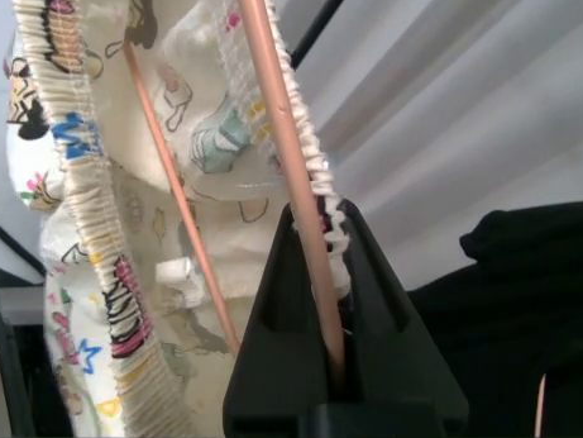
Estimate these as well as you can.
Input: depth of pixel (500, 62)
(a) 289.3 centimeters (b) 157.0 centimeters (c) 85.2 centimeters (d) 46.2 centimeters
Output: (c)
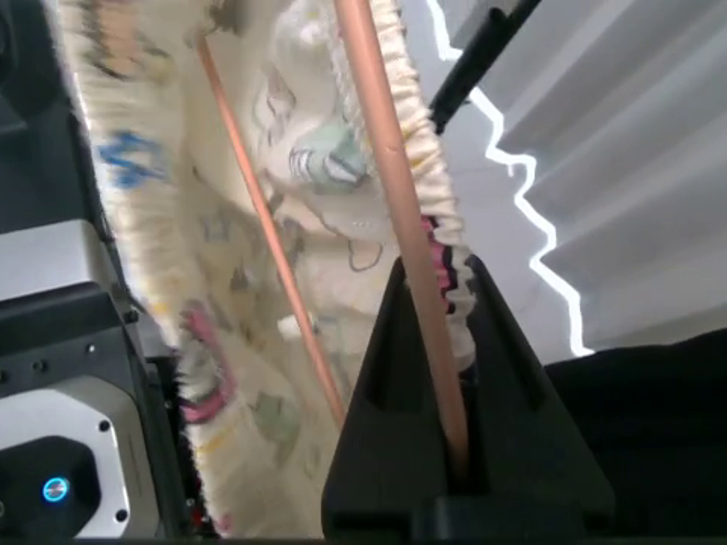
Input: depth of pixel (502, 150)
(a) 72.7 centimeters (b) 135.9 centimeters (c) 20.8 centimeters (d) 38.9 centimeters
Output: (b)
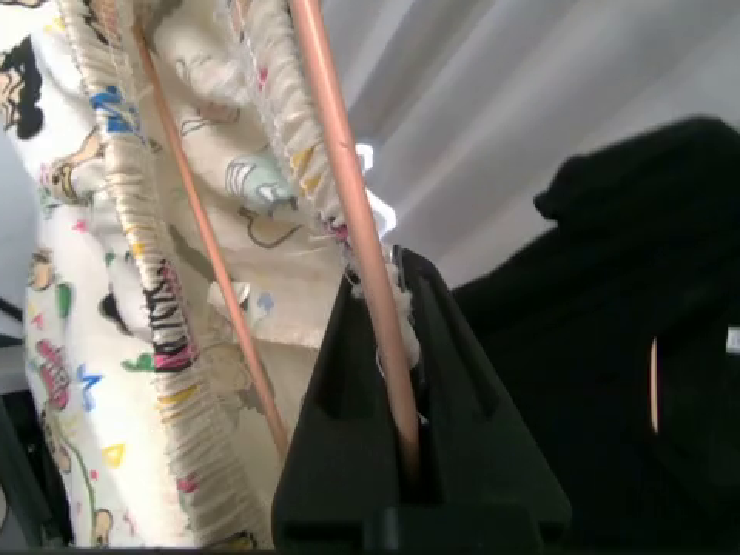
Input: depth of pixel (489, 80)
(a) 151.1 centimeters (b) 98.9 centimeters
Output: (b)
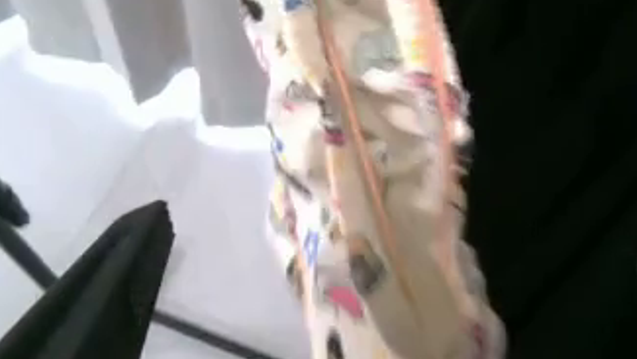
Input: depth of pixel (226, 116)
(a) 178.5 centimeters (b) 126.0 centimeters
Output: (b)
